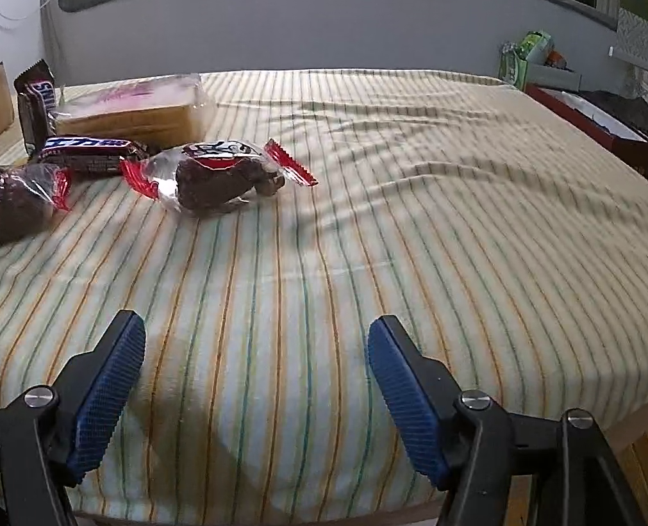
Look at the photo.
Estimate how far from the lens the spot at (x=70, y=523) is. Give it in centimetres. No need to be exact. 4 centimeters from the camera.
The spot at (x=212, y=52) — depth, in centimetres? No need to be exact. 73 centimeters, roughly.
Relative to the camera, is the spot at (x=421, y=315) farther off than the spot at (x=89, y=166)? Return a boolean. False
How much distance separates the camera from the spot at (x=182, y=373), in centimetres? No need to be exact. 11 centimeters from the camera.
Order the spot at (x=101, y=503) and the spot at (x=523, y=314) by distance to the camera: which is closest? The spot at (x=101, y=503) is closer to the camera.
